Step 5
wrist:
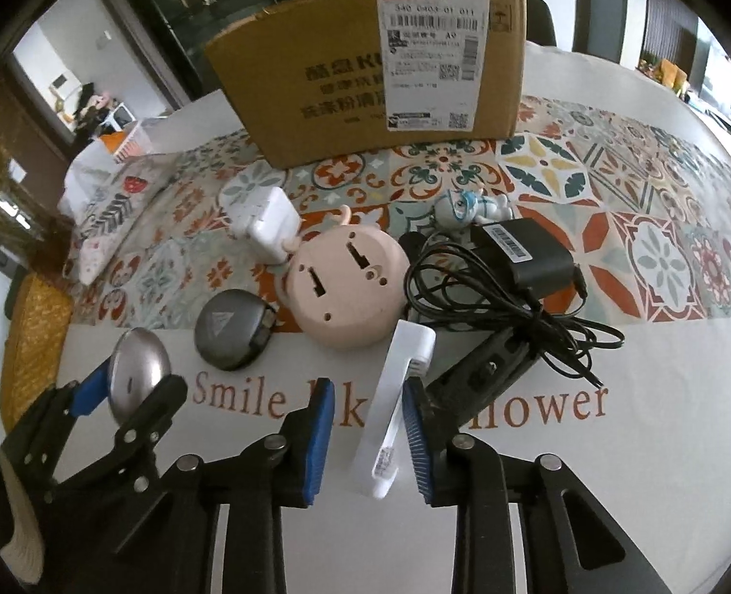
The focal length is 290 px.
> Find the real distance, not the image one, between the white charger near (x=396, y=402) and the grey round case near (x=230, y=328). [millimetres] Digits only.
113
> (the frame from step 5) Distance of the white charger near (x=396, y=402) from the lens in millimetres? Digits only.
110
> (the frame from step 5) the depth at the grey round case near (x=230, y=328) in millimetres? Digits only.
167
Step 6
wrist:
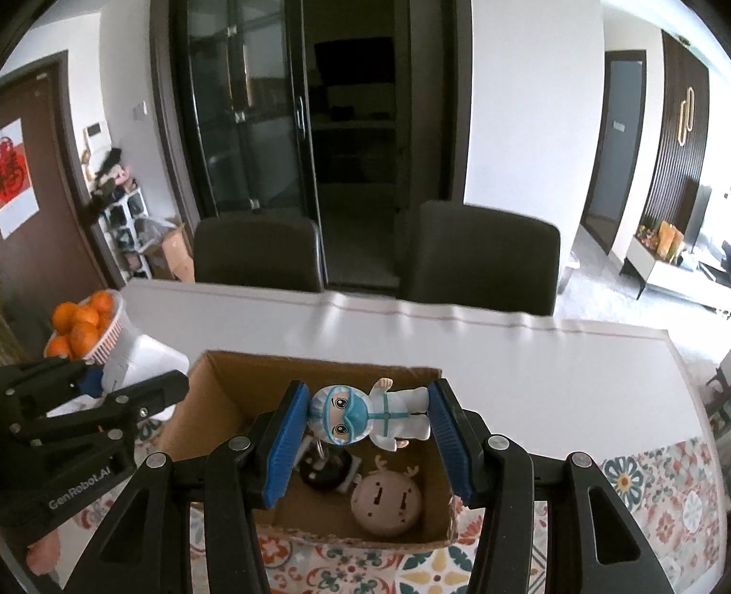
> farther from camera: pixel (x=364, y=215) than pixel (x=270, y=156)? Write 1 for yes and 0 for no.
1
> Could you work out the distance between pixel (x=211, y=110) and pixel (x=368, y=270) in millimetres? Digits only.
1371
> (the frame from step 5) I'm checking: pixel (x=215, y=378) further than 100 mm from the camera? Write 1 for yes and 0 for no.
1
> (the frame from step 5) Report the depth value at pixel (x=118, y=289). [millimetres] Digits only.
266
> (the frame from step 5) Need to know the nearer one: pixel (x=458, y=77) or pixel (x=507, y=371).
pixel (x=507, y=371)
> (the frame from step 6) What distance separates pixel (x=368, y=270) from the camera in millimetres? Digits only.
1874
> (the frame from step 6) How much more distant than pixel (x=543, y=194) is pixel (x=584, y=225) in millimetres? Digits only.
1560
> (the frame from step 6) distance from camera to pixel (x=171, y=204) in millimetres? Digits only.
1463
